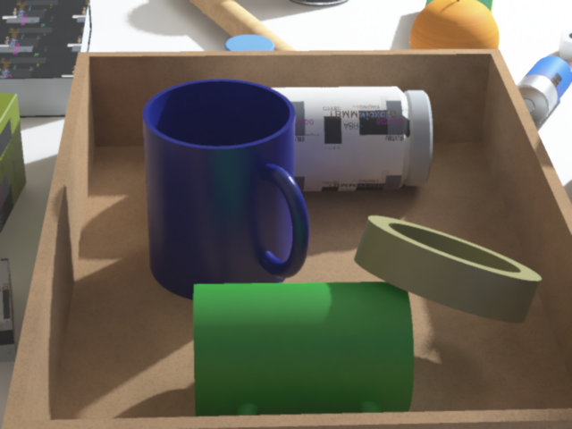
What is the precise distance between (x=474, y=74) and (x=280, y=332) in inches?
13.65

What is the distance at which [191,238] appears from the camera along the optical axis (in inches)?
29.57

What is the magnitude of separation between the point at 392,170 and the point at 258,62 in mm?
131

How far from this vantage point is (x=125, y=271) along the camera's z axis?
80.0cm

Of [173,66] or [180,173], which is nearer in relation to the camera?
[180,173]

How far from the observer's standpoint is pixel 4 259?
76.4 cm

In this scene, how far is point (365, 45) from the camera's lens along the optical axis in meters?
1.10

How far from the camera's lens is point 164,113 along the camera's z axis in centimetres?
78.2

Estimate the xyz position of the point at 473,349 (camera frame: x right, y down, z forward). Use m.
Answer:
(0.108, 0.077, 0.738)

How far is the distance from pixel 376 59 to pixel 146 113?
0.22 metres

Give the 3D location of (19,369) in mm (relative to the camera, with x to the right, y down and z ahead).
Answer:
(-125, 73, 602)

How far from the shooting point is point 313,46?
1.10m

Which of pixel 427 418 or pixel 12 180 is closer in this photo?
pixel 427 418

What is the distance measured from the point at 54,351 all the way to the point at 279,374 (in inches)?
5.10

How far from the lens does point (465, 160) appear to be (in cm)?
92.7

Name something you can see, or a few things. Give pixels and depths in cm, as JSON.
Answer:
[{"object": "battery", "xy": [544, 86], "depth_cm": 97.0}]

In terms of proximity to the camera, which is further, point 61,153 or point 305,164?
point 305,164

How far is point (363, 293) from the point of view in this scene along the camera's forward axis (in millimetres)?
662
